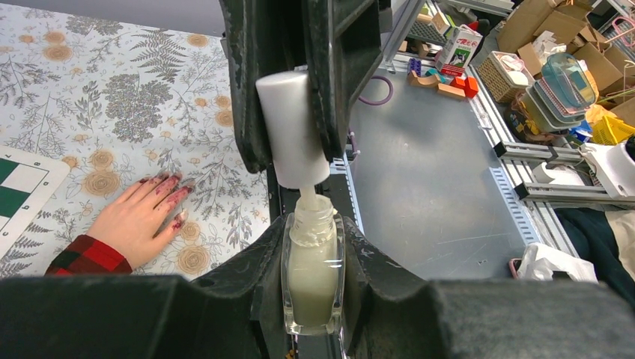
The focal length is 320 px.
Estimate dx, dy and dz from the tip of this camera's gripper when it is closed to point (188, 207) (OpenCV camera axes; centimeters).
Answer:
(-18.9, 1.7, 31.9)

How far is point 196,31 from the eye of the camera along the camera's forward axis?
2.245 ft

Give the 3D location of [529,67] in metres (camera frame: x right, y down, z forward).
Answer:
(1.687, -0.927, 2.559)

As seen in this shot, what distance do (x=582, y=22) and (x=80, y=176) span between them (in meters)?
3.49

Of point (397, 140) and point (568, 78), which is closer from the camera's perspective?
point (397, 140)

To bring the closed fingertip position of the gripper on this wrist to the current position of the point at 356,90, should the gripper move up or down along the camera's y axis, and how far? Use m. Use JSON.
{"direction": "up", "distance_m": 0.052}

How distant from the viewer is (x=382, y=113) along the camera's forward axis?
70.0 cm

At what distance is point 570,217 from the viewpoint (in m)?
0.71

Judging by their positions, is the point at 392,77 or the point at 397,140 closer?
the point at 397,140

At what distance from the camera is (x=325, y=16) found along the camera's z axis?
0.276 feet

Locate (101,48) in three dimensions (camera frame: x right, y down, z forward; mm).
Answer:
(-396, -245, 579)

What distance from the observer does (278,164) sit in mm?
92

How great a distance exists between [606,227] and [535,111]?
1.81 metres

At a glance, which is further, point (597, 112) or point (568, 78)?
point (597, 112)

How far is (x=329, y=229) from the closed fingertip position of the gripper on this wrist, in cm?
4.6

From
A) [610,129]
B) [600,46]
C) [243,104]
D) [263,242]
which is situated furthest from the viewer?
[600,46]

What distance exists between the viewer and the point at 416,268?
1.711 feet

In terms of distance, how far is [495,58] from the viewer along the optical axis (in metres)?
2.50

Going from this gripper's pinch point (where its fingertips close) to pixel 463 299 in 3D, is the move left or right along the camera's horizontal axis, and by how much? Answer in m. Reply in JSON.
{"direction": "right", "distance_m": 0.017}

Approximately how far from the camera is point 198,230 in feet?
1.49

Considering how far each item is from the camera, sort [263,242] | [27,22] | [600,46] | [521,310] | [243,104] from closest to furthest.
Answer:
[521,310], [243,104], [263,242], [27,22], [600,46]

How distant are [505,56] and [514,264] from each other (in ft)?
8.44

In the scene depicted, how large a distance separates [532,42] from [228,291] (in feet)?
11.17

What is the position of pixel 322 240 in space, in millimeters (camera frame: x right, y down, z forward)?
(1, 18, 102)

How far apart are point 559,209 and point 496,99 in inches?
81.19

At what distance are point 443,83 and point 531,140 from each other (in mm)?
1889

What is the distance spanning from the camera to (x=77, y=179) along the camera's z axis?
443 millimetres
